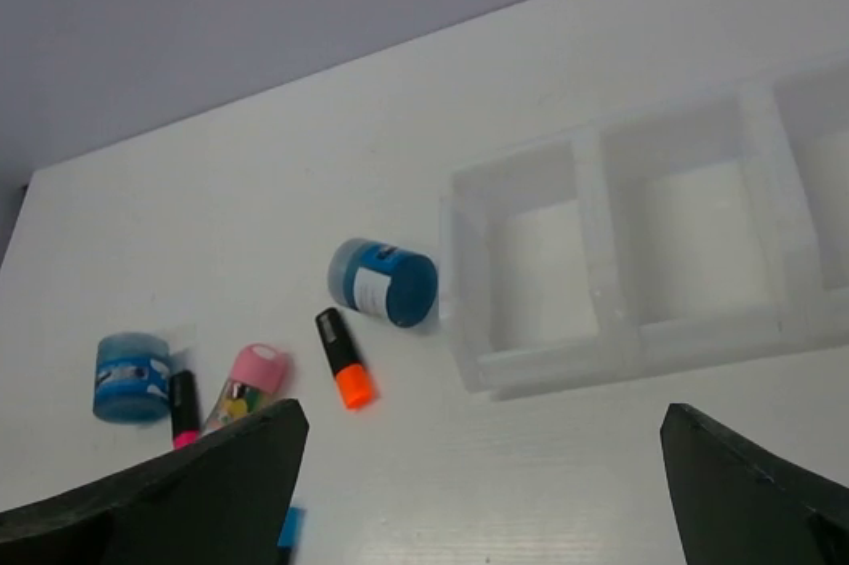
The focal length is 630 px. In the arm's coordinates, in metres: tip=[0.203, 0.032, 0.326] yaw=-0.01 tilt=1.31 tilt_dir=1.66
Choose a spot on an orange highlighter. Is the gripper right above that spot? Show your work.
Orange highlighter: at (356, 388)
Spot straight below the gripper: (672, 546)
Error right in the image ≈ -0.245 m
Error up in the image ≈ 0.136 m
Image right, in the arm's axes = (cos(yaw), sin(yaw)) = (cos(-0.01), sin(-0.01)) = (1.000, -0.010)
Image up, in the arm's axes = (-sin(yaw), cos(yaw)) = (0.010, 1.000)
Move = error right × image right + error up × image up = -0.245 × (1.000, -0.010) + 0.136 × (0.010, 1.000) = (-0.244, 0.138) m
Target = tip + move = (0.203, 0.032) + (-0.244, 0.138) = (-0.041, 0.170) m
Length of the move = √((-0.244)² + 0.138²) = 0.280 m
Lined up (within 0.02 m)? 0.280 ≥ 0.02, so no
